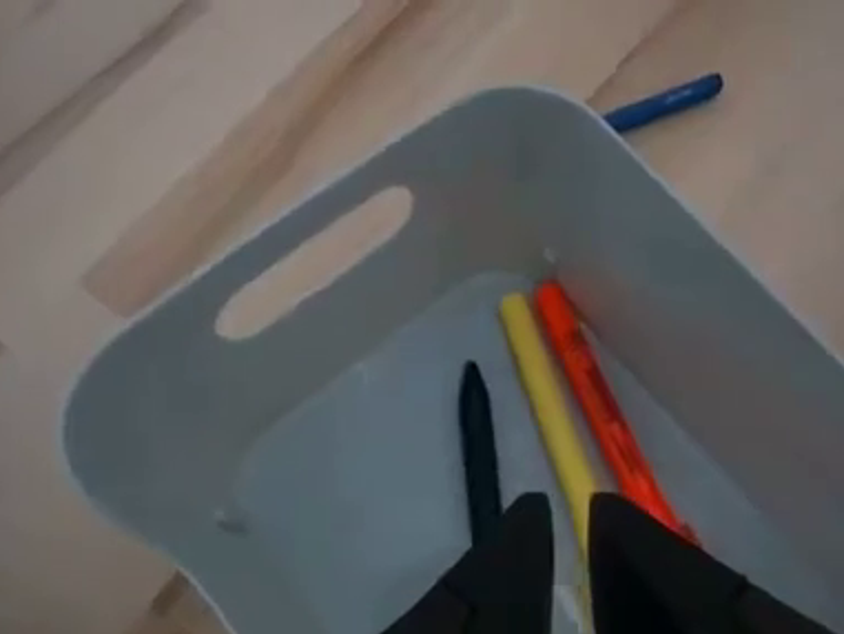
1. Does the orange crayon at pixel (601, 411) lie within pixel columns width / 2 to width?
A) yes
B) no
A
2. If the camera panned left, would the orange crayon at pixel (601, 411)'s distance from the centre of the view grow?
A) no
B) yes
B
